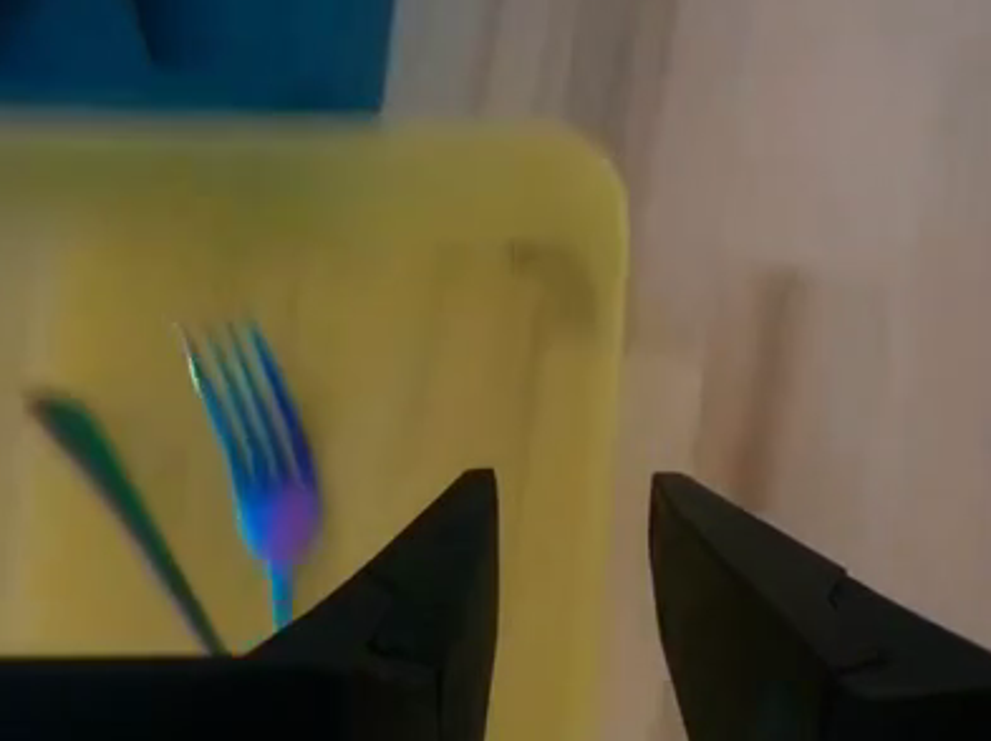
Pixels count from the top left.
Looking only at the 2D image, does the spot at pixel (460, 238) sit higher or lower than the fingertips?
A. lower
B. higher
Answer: B
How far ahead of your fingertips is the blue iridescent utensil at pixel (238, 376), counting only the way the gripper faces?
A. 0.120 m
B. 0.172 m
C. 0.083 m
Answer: A
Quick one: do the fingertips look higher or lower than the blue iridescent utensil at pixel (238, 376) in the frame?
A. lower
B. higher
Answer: A
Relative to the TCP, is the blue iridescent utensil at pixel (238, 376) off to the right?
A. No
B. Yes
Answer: A
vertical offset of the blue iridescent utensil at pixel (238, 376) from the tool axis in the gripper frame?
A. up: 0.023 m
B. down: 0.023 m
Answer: B
